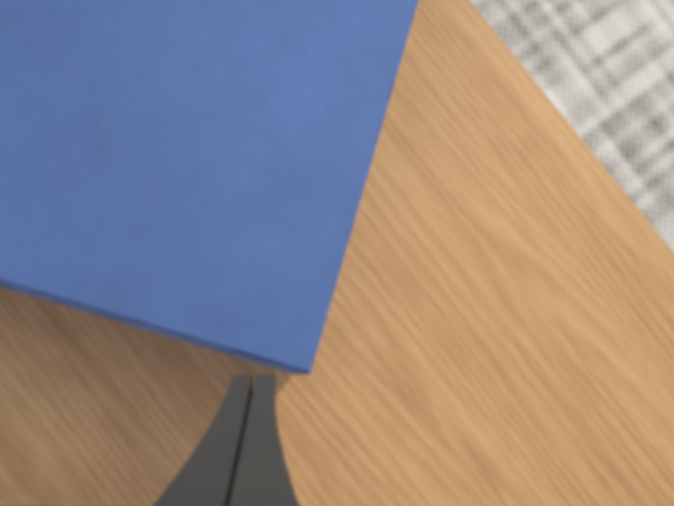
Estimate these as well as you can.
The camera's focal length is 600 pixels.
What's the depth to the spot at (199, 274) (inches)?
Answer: ~4.6 in
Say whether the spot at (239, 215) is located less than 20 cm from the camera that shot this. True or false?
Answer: true
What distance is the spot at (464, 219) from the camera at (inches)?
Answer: ~6.7 in
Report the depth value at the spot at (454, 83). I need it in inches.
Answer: ~7.0 in
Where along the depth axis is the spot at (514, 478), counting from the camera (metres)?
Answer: ~0.158 m
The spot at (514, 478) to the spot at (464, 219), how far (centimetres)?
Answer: ~7.2 cm
